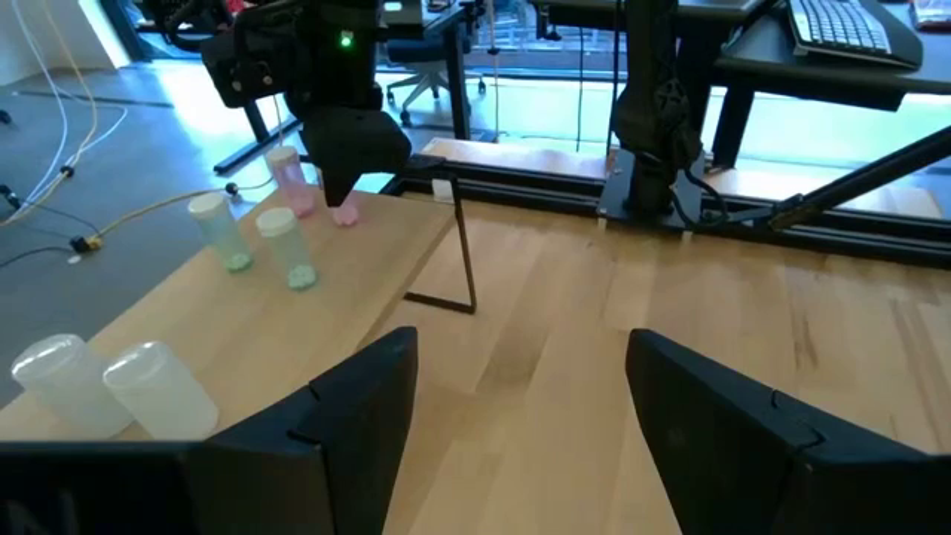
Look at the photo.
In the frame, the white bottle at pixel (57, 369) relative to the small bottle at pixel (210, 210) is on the left.
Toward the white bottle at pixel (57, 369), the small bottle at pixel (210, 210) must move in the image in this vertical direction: down.
